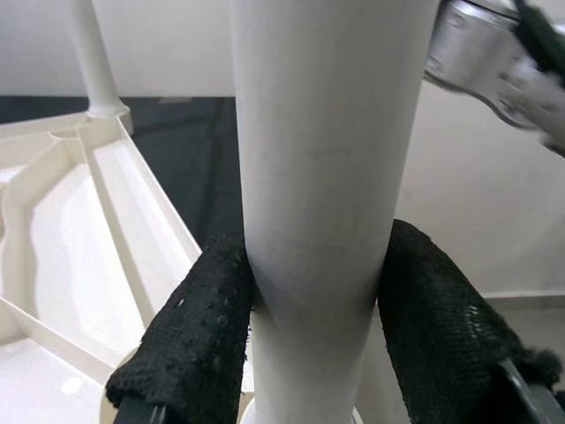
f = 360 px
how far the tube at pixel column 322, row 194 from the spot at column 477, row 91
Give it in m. 0.221 metres
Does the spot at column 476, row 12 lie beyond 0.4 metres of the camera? no
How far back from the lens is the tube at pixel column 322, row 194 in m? 0.063 metres
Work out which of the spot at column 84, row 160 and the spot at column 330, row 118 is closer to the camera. the spot at column 330, row 118
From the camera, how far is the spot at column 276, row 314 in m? 0.084 metres
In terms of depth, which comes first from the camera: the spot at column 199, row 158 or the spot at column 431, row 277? the spot at column 431, row 277
